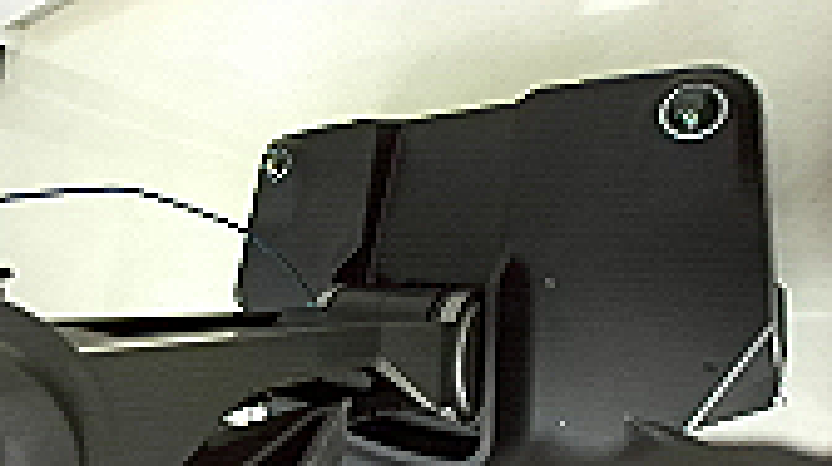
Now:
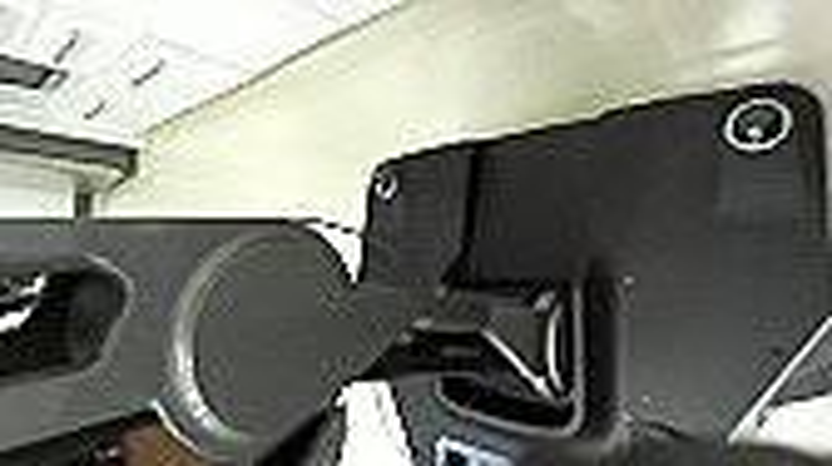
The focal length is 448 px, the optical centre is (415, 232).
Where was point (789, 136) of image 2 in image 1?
[725, 125]
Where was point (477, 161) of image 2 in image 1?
[387, 141]
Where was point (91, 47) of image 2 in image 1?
out of view
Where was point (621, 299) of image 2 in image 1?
[540, 305]
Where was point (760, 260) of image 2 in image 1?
[692, 262]
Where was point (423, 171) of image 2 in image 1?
[322, 150]
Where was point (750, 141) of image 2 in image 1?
[684, 129]
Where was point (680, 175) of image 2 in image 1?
[610, 164]
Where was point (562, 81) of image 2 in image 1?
[483, 73]
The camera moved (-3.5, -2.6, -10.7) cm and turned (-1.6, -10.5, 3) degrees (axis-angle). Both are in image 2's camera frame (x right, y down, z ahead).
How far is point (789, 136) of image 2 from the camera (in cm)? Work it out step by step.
Same point in image 1: (725, 125)
Lens distortion: small
Corrected for the turn = (725, 125) rotated by (1.6, 10.5, -3) degrees = (861, 71)
Shift in x = 861 - 789 = 72 px
Pixels from centre = 861 - 415 = 446 px
Depth = (focal length * move right - pixels from centre * move ahead) / shift = (448 * (-3.5) - 446 * (-10.7)) / 72 = (-1568 - (-4772.2)) / 72 = 3204.2 / 72 = 44.5 cm
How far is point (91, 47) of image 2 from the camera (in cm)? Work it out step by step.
Same point in image 1: out of view, so can't triangulate
Depth ~ 131.3 cm
